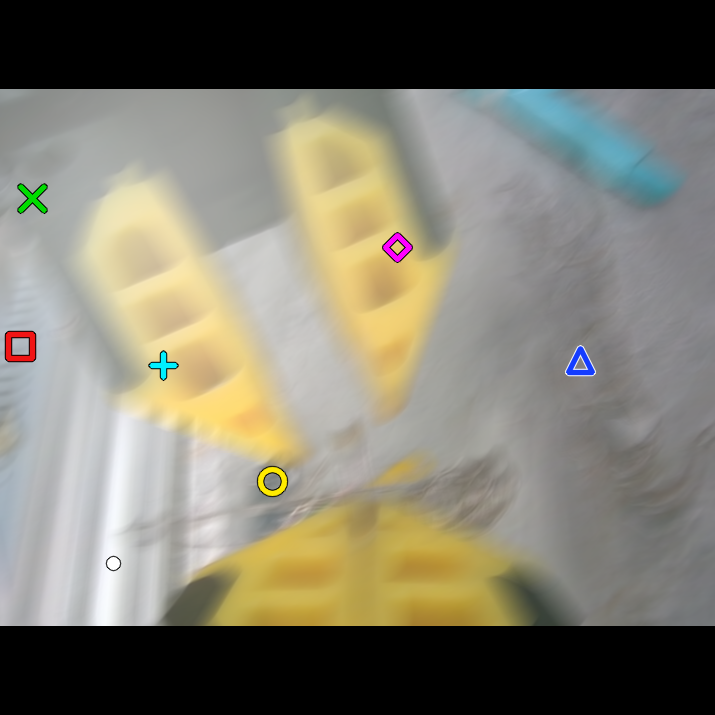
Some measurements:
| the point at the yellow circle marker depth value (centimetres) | 27 |
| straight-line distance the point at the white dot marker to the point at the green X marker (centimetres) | 24 |
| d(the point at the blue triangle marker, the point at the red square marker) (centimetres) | 40 |
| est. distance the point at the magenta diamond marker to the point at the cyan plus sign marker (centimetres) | 5 |
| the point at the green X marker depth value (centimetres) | 8 |
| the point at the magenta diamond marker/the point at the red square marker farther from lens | point at the red square marker |
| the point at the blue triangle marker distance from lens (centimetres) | 30 |
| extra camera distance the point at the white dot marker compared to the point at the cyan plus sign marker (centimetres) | 17 |
